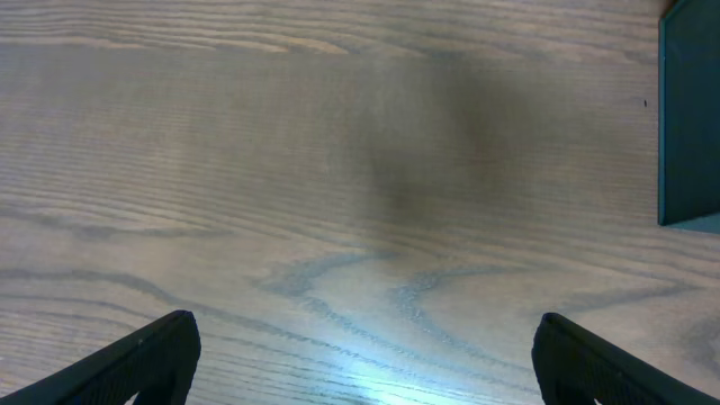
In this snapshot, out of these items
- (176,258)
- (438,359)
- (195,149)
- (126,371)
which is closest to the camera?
(126,371)

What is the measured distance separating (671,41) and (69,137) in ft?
1.804

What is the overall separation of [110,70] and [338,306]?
338 millimetres

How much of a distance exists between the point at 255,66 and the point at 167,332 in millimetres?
318

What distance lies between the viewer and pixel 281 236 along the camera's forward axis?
12.29 inches

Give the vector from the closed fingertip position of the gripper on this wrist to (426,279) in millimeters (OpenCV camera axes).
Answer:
(52, 27, 193)

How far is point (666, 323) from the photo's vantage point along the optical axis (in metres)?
0.259

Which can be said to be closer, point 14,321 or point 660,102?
point 660,102

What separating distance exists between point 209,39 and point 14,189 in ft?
0.807

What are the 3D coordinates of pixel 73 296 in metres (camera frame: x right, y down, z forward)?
(-0.262, 0.085, 0.327)

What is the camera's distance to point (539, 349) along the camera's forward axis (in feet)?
0.307

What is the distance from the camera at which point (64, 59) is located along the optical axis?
1.272 feet

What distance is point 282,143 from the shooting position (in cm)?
33.1

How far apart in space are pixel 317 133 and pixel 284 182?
0.054 m

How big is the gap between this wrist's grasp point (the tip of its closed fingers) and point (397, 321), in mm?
200

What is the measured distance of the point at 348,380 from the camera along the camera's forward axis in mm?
280

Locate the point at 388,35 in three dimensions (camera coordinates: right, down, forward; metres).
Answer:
(0.024, -0.157, 0.341)

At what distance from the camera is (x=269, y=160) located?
0.329 metres

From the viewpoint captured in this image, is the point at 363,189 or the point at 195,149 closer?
the point at 363,189

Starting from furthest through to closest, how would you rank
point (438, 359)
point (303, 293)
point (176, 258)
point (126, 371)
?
point (176, 258) > point (303, 293) > point (438, 359) > point (126, 371)

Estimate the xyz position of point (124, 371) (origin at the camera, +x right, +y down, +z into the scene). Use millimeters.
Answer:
(-47, 33, 72)

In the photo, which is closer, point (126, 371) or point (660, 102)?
point (126, 371)

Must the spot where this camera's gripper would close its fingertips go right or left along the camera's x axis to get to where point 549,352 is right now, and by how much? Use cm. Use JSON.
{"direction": "right", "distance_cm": 4.6}

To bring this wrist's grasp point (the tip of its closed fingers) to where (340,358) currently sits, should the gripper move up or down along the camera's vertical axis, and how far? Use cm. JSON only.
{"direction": "down", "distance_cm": 8.8}

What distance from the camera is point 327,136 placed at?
1.071ft

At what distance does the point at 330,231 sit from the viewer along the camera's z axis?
1.008 feet

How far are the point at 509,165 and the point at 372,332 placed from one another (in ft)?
0.569
